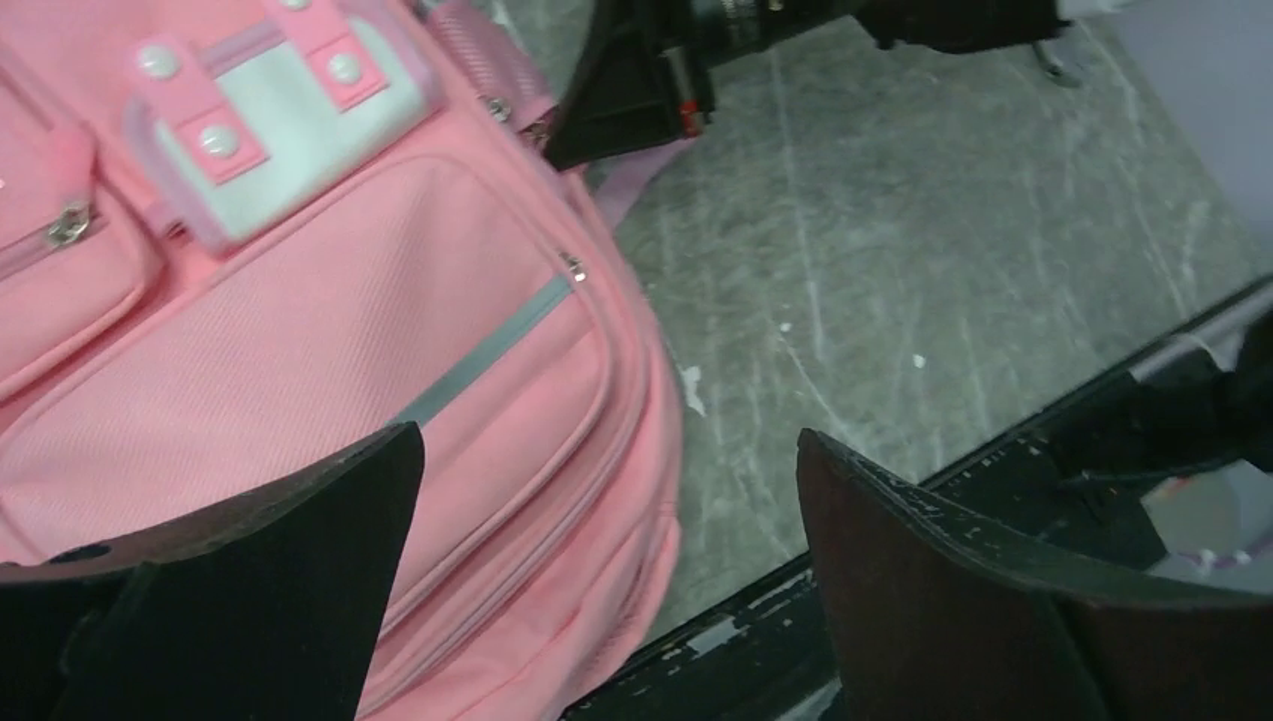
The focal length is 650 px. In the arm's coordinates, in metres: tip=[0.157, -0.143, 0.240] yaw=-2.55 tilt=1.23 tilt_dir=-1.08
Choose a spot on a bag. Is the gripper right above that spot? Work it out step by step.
Bag: at (311, 266)
Where the gripper would land: (529, 505)
Gap right in the picture ≈ -0.096 m
Gap up in the picture ≈ 0.088 m
Picture right, in the arm's axes = (cos(yaw), sin(yaw)) = (cos(-2.55), sin(-2.55)) = (-0.830, -0.558)
Picture up, in the arm's axes = (-sin(yaw), cos(yaw)) = (0.558, -0.830)
Move = gap right × picture right + gap up × picture up = -0.096 × (-0.830, -0.558) + 0.088 × (0.558, -0.830) = (0.129, -0.019) m
New position = tip + move = (0.157, -0.143) + (0.129, -0.019) = (0.286, -0.162) m
Length of the move = √(0.129² + (-0.019)²) = 0.130 m
Lined up (within 0.02 m)? 0.130 ≥ 0.02, so no
